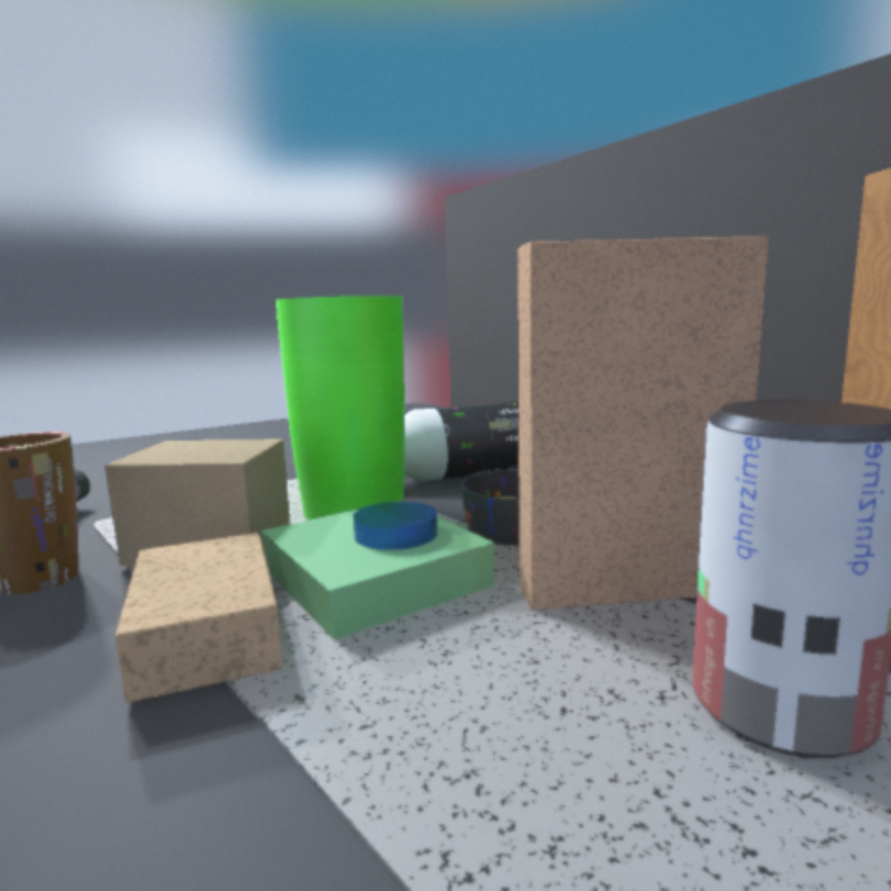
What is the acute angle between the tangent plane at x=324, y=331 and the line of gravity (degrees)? 0
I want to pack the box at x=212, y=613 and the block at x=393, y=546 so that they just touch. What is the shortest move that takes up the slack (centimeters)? 0.7
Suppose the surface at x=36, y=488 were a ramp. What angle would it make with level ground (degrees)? 86
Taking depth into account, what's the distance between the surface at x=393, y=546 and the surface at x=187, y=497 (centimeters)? 14.7
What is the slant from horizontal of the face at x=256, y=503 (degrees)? 90
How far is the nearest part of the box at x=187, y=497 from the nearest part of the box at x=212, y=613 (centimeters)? 2.7
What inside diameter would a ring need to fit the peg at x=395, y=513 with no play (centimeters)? 5.2
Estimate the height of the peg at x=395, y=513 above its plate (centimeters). 1.4
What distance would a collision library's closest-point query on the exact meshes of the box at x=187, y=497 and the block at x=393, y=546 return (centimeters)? 1.0
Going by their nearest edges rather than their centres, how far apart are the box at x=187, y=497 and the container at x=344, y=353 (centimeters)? 1.3
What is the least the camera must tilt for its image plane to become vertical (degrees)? 12
